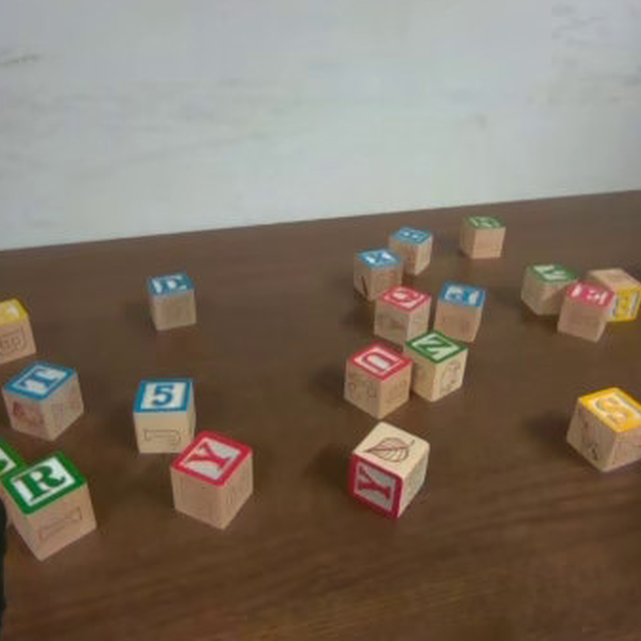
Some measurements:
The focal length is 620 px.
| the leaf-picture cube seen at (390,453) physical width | 4.0 centimeters |
